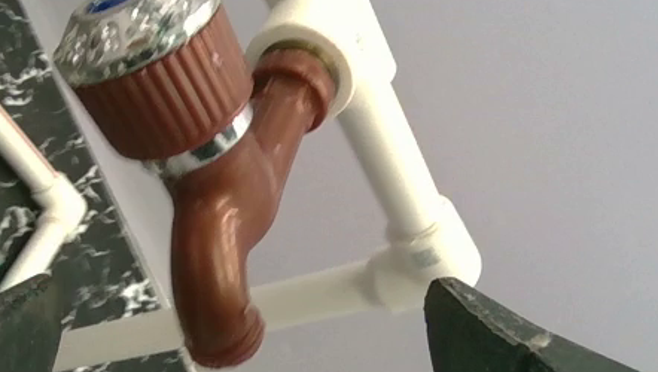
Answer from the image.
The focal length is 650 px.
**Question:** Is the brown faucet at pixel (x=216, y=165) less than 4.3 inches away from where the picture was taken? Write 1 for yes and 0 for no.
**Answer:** 0

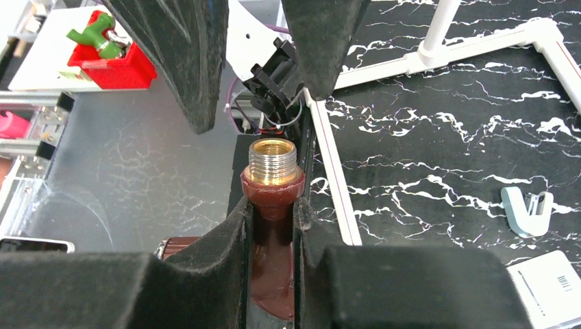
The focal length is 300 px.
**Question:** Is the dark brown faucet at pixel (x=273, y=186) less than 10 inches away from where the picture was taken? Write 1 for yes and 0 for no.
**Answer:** 1

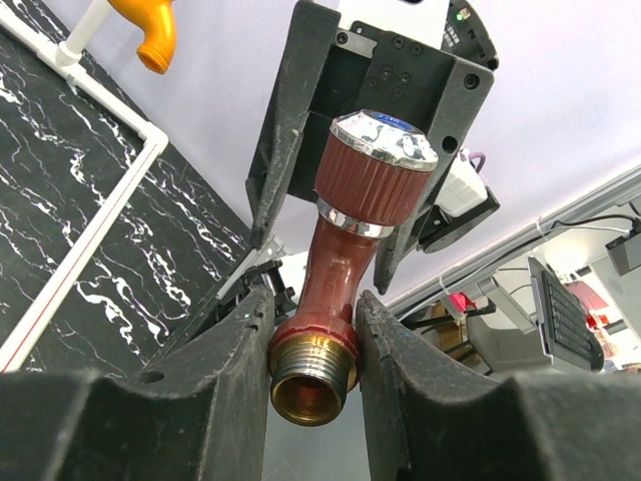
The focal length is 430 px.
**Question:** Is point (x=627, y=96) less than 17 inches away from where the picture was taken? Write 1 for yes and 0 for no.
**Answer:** 0

